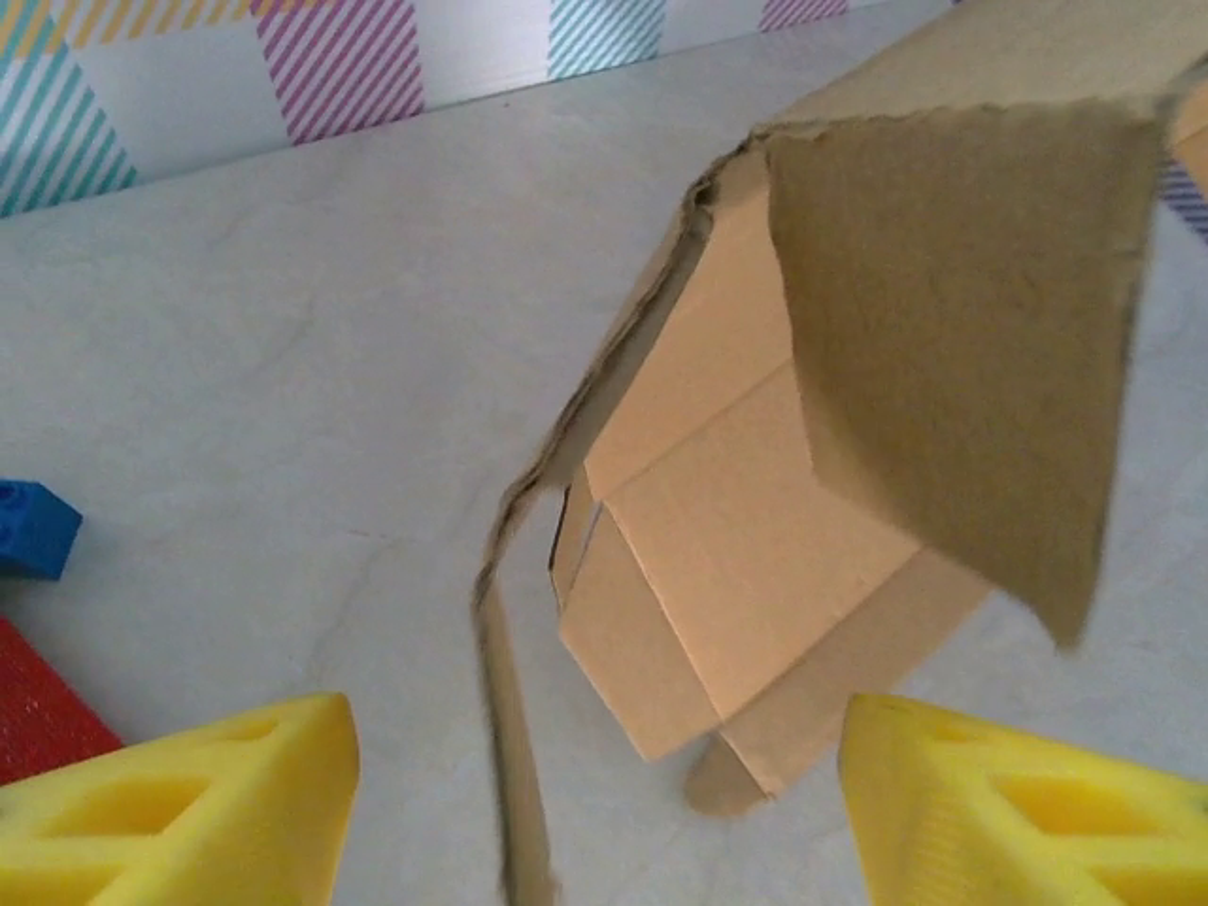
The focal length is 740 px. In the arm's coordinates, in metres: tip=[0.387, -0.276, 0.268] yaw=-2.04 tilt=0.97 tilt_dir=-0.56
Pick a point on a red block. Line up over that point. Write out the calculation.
Red block: pixel (51, 731)
Going straight down, the gripper lands at: (514, 829)
Offset right in the picture ≈ -0.172 m
Offset up in the picture ≈ 0.029 m
Picture right, in the arm's axes = (cos(yaw), sin(yaw)) = (cos(-2.04), sin(-2.04)) = (-0.452, -0.892)
Picture up, in the arm's axes = (-sin(yaw), cos(yaw)) = (0.892, -0.452)
Move = offset right × picture right + offset up × picture up = -0.172 × (-0.452, -0.892) + 0.029 × (0.892, -0.452) = (0.104, 0.140) m
Target = tip + move = (0.387, -0.276) + (0.104, 0.140) = (0.491, -0.136) m
Length of the move = √(0.104² + 0.140²) = 0.174 m
Already lined up (within 0.02 m)? 0.174 ≥ 0.02, so no
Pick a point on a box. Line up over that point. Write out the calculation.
Box: pixel (963, 193)
Going straight down, the gripper lands at: (514, 829)
Offset right in the picture ≈ 0.018 m
Offset up in the picture ≈ 0.028 m
Picture right, in the arm's axes = (cos(yaw), sin(yaw)) = (cos(-2.04), sin(-2.04)) = (-0.452, -0.892)
Picture up, in the arm's axes = (-sin(yaw), cos(yaw)) = (0.892, -0.452)
Move = offset right × picture right + offset up × picture up = 0.018 × (-0.452, -0.892) + 0.028 × (0.892, -0.452) = (0.017, -0.029) m
Target = tip + move = (0.387, -0.276) + (0.017, -0.029) = (0.404, -0.305) m
Length of the move = √(0.017² + (-0.029)²) = 0.034 m
Already lined up (within 0.02 m)? 0.034 ≥ 0.02, so no
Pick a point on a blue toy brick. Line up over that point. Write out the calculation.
Blue toy brick: pixel (40, 527)
Going straight down, the gripper lands at: (514, 829)
Offset right in the picture ≈ -0.205 m
Offset up in the picture ≈ 0.111 m
Picture right, in the arm's axes = (cos(yaw), sin(yaw)) = (cos(-2.04), sin(-2.04)) = (-0.452, -0.892)
Picture up, in the arm's axes = (-sin(yaw), cos(yaw)) = (0.892, -0.452)
Move = offset right × picture right + offset up × picture up = -0.205 × (-0.452, -0.892) + 0.111 × (0.892, -0.452) = (0.192, 0.133) m
Target = tip + move = (0.387, -0.276) + (0.192, 0.133) = (0.579, -0.143) m
Length of the move = √(0.192² + 0.133²) = 0.234 m
Already lined up (within 0.02 m)? 0.234 ≥ 0.02, so no
